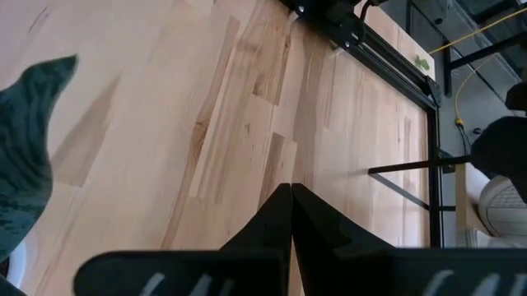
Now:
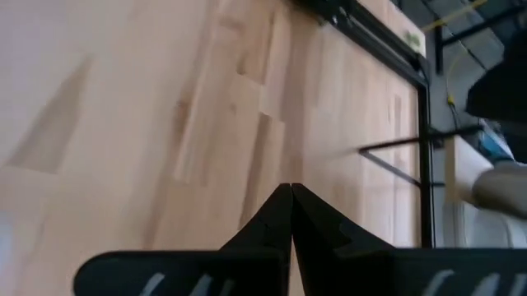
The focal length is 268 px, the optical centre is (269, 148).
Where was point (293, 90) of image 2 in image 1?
[306, 111]
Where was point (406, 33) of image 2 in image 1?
[415, 57]
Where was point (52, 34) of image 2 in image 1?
[86, 56]
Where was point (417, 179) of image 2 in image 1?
[427, 202]
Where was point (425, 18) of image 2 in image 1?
[434, 42]
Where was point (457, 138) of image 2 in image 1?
[467, 163]
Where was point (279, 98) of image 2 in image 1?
[292, 118]
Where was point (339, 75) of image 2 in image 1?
[350, 97]
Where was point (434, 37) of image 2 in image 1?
[442, 59]
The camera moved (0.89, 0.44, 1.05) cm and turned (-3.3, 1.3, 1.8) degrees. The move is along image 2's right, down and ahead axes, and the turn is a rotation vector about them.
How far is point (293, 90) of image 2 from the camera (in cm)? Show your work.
Same point in image 1: (306, 111)
Lens distortion: small
Corrected for the turn = (306, 111) rotated by (3.3, -1.3, -1.8) degrees = (299, 94)
Shift in x = 299 - 293 = 6 px, too small to triangulate
Depth by eye ≈ 40.3 cm
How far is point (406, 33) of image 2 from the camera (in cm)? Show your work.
Same point in image 1: (415, 57)
Lens distortion: small
Corrected for the turn = (415, 57) rotated by (3.3, -1.3, -1.8) degrees = (407, 36)
Shift in y = 36 - 33 = 3 px, too small to triangulate
Depth by eye ≈ 64.8 cm
